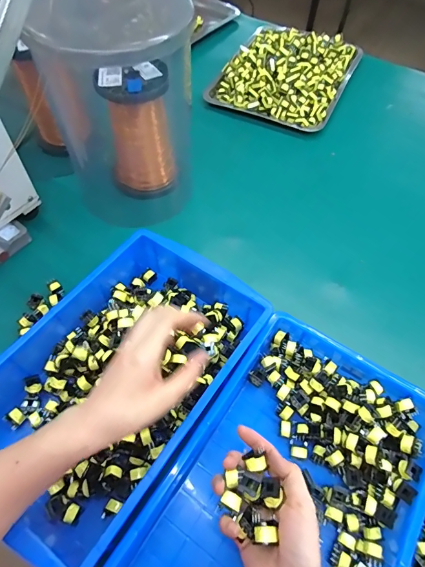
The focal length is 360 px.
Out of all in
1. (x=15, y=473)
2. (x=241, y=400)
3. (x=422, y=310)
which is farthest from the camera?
(x=422, y=310)

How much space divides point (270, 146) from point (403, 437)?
0.616m

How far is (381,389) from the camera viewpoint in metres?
0.453

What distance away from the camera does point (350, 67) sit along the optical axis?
2.857 ft

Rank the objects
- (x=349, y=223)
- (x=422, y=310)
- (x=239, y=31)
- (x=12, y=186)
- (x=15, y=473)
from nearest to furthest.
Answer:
(x=15, y=473), (x=12, y=186), (x=422, y=310), (x=349, y=223), (x=239, y=31)

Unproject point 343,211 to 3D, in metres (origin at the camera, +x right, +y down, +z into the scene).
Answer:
(0.277, -0.153, 0.768)

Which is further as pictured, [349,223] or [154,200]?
[349,223]

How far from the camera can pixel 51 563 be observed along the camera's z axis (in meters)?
0.329

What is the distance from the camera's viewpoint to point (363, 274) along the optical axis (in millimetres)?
741

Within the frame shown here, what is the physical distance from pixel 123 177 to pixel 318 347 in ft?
1.521

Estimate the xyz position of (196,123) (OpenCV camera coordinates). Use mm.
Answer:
(-36, -365, 824)

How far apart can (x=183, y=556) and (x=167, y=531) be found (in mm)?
30

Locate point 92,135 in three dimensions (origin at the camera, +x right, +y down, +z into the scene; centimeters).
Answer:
(-22.0, -26.9, 66.1)

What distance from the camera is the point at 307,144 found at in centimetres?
78.3

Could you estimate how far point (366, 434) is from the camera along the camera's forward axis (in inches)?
16.06

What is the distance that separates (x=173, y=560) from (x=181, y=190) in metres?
0.562

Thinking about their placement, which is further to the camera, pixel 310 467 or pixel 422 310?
pixel 422 310

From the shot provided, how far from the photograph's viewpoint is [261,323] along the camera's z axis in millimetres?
461

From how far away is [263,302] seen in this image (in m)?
0.472

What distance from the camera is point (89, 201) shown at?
709 mm

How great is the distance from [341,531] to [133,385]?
296 millimetres

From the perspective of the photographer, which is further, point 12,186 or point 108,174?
point 108,174

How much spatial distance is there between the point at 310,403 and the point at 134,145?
1.651 feet
